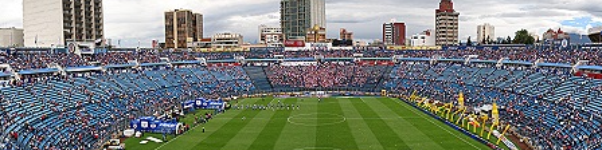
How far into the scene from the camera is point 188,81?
254ft

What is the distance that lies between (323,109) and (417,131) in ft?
59.0

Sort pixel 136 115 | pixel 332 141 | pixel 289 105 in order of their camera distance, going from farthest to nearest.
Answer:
pixel 289 105 → pixel 136 115 → pixel 332 141

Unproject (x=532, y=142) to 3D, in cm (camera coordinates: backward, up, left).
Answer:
(-4054, -498, -1700)

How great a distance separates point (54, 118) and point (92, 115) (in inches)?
204

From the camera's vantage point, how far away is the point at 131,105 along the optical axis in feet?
186

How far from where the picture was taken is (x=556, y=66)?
196ft

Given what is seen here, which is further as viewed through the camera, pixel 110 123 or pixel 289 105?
pixel 289 105

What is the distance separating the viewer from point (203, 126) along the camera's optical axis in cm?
5076

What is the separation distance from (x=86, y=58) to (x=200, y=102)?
19778mm

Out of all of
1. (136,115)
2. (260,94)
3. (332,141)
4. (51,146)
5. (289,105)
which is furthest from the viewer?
(260,94)

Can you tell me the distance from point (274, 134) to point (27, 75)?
26.5m

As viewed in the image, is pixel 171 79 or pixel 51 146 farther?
pixel 171 79

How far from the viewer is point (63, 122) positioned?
141 ft

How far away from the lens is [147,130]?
46.8 meters

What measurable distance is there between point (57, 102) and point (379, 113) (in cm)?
3078

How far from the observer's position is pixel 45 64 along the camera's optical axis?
197ft

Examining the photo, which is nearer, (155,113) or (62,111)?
(62,111)

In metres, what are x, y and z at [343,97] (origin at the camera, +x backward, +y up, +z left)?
(-76.31, -3.03, -5.80)

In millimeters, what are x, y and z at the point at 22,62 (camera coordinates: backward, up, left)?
(-57470, 1294, 28160)

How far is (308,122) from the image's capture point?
52932mm

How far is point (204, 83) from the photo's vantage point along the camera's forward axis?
258 feet

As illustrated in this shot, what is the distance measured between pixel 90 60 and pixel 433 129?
44890 mm
